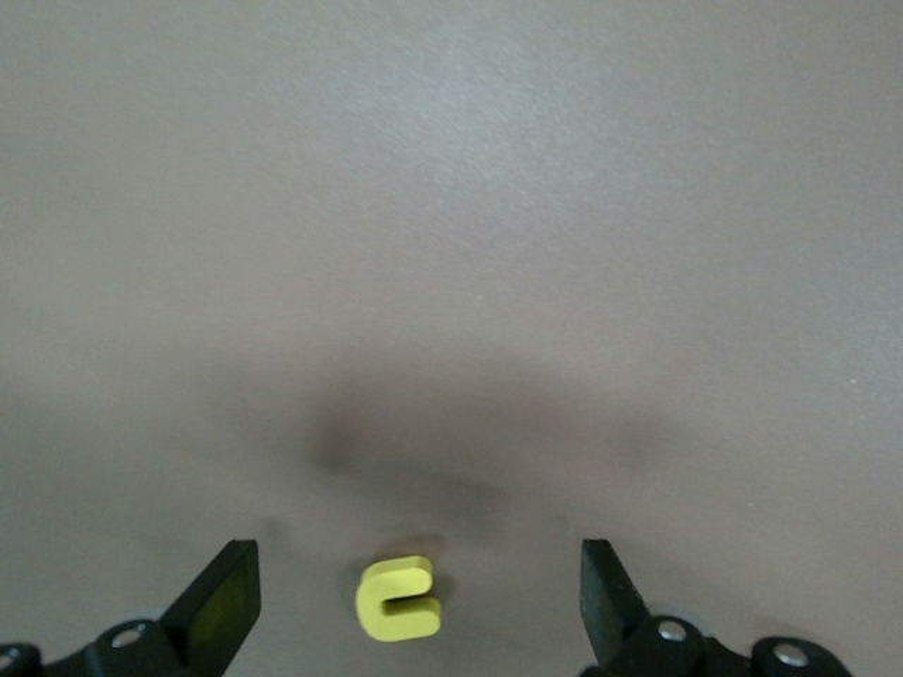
> Is the small yellow letter inside 1.2 centimetres of the manipulator's finger tips?
(A) No
(B) Yes
A
